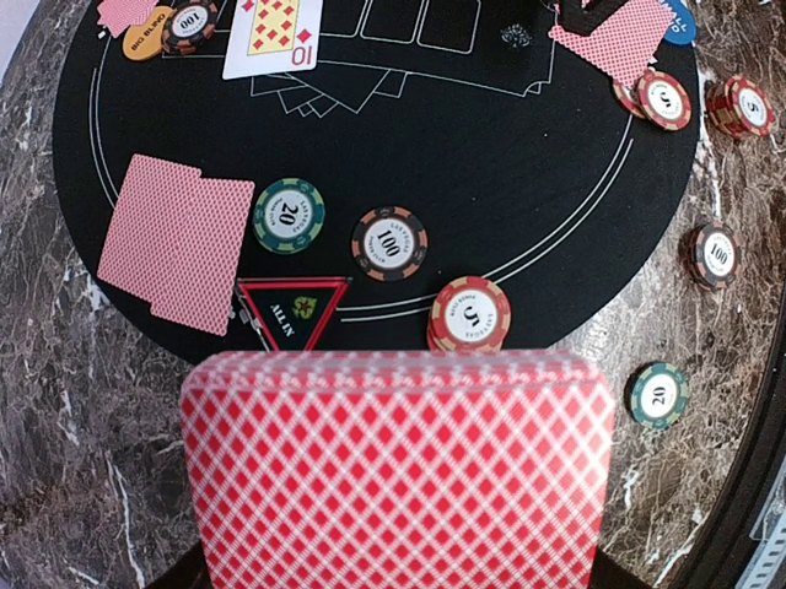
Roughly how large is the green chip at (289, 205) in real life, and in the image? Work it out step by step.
Physical span ≈ 4.1 cm
Edges: (289, 178), (289, 253)
Apparent span = 253 - 178 = 75 px
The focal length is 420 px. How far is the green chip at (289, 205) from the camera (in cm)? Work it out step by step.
Depth = focal length * physical span / apparent span = 420 * 4.1 / 75 = 23.0 cm
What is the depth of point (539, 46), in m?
0.215
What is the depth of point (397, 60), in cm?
22.3
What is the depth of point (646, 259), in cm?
21.0
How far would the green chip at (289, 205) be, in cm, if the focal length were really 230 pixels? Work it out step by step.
Depth = focal length * physical span / apparent span = 230 * 4.1 / 75 = 12.6 cm
